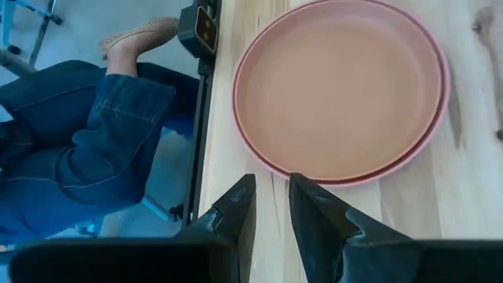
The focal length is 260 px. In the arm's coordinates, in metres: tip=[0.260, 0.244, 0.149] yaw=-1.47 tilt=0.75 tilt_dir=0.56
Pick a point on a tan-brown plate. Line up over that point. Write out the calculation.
Tan-brown plate: pixel (339, 79)
Going straight down, the gripper lands at: (322, 202)
Offset right in the image ≈ 0.029 m
Offset up in the image ≈ 0.128 m
Image right, in the arm's axes = (cos(yaw), sin(yaw)) = (cos(-1.47), sin(-1.47)) = (0.101, -0.995)
Image up, in the arm's axes = (-sin(yaw), cos(yaw)) = (0.995, 0.101)
Move = offset right * image right + offset up * image up = 0.029 * (0.101, -0.995) + 0.128 * (0.995, 0.101) = (0.130, -0.016) m
Goal = tip + move = (0.260, 0.244) + (0.130, -0.016) = (0.390, 0.228) m
Distance to move = sqrt(0.130^2 + (-0.016)^2) = 0.131 m
Lined up before the move (within 0.02 m)? 0.131 >= 0.02, so no
